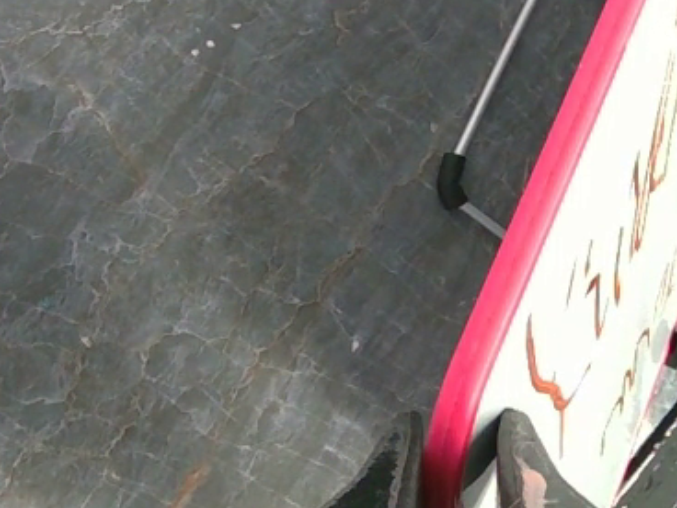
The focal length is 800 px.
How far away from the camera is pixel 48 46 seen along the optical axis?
0.301m

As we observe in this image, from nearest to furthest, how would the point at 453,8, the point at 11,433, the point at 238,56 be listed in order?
the point at 11,433
the point at 238,56
the point at 453,8

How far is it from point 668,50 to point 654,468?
321 mm

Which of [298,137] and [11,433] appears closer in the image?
[11,433]

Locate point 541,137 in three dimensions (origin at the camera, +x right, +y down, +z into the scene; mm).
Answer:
(103, -59, 396)

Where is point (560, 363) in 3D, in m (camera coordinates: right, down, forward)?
(0.046, 0.023, 0.160)

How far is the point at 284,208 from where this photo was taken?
334 millimetres

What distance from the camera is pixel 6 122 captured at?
0.293 meters

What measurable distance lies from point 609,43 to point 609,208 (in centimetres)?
3.8

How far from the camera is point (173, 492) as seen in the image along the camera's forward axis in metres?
0.307

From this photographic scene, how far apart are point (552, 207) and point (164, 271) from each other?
209 millimetres

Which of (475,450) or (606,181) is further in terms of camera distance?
(606,181)

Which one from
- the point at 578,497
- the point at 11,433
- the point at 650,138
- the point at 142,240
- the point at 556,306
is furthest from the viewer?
the point at 142,240

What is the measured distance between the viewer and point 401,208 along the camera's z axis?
358 mm

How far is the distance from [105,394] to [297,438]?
0.253 ft

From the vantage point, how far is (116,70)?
310 millimetres

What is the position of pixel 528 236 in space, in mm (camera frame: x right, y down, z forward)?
(31, -3, 126)

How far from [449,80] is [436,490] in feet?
0.923

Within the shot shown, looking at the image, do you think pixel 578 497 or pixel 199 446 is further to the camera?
pixel 199 446

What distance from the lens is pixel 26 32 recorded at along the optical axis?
29.8cm

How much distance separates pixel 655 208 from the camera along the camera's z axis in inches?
8.55

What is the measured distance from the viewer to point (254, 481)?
0.322 m

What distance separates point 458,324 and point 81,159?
0.173 m
